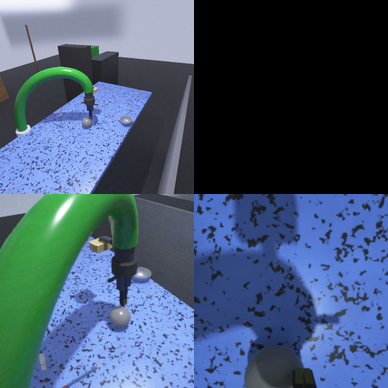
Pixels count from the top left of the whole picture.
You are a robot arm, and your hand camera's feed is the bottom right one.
I want to know how far the surface at [287, 319] is from the camera.
a: 21.8cm
b: 10.6cm
c: 15.2cm
Answer: a: 21.8cm
For this photo, is the ball seen at [272, 368] or the surface at [221, 276] closer to the camera?
a: the surface at [221, 276]
b: the ball seen at [272, 368]
Answer: b: the ball seen at [272, 368]
Quick one: depth of the surface at [333, 360]?
a: 11.6cm
b: 22.3cm
Answer: b: 22.3cm
Along the viewing direction, how far away is the surface at [209, 258]?
a: 42.0cm
b: 21.1cm
Answer: b: 21.1cm
Camera distance of the surface at [319, 227]?
a: 10.8cm
b: 21.3cm
c: 42.1cm
d: 83.0cm
Answer: b: 21.3cm
How far does the camera sit from the surface at [262, 283]?
a: 205.7cm
b: 96.9cm
c: 21.5cm
d: 45.6cm
Answer: c: 21.5cm
For this image, determine the depth of the surface at [307, 256].
a: 21.5cm
b: 12.4cm
c: 37.2cm
d: 7.1cm
Answer: a: 21.5cm
